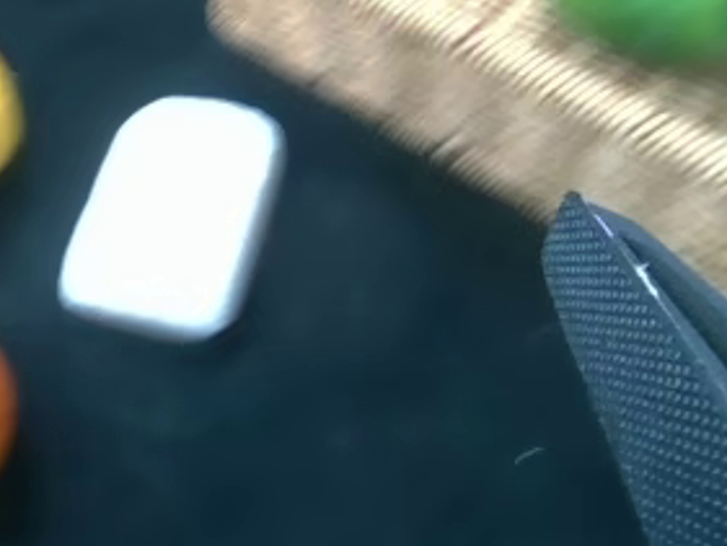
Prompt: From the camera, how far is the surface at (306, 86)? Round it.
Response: About 0.34 m.

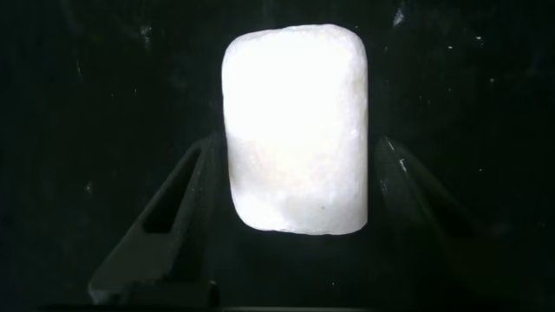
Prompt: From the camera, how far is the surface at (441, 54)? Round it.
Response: About 0.11 m.

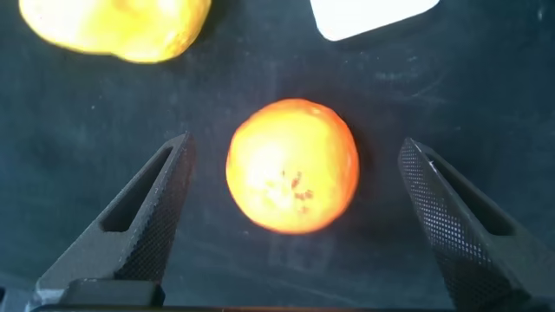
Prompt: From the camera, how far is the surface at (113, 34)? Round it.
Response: About 0.12 m.

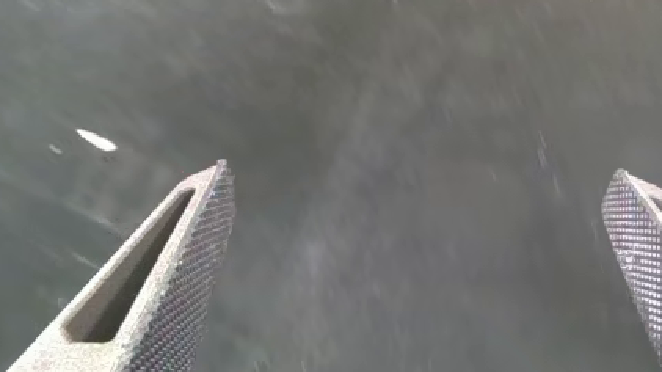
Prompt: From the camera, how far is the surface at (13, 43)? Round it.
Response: About 0.34 m.

